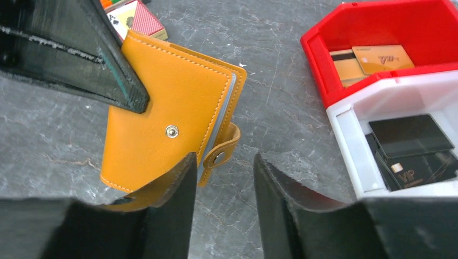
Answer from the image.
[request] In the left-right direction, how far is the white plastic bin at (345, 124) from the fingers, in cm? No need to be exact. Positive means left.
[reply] -14
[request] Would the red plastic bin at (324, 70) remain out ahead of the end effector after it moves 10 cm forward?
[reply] yep
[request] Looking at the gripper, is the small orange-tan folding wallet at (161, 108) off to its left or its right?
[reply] left
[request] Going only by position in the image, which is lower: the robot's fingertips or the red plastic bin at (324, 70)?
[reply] the robot's fingertips
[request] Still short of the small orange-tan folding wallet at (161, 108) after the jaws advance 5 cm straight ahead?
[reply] nope
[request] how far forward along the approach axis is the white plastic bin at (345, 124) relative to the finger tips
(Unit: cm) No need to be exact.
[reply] 9
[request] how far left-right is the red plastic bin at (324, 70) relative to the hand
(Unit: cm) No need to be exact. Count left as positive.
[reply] -13
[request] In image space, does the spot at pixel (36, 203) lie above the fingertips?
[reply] nope
